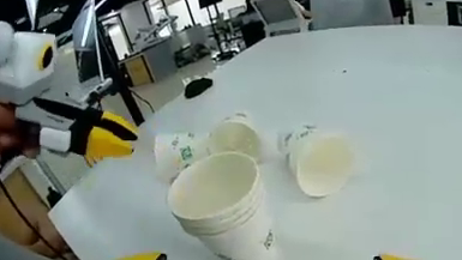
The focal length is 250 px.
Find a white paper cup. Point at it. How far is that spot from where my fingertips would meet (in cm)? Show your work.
Where the fingertips would meet: at (289, 239), depth ≈ 12.8 cm
White paper cup: at (235, 134), depth ≈ 34.1 cm
Ahead = object depth − fingertip depth = 34.1 − 12.8 = 21.3 cm
Right of the fingertips ≈ -5.5 cm
Down from the fingertips ≈ -5.7 cm
Straight-line distance = √(ahead² + right² + down²) = √(21.3² + (-5.5)² + (-5.7)²) = 22.7 cm
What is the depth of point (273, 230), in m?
0.256
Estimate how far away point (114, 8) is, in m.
4.543
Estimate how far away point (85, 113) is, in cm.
22.0
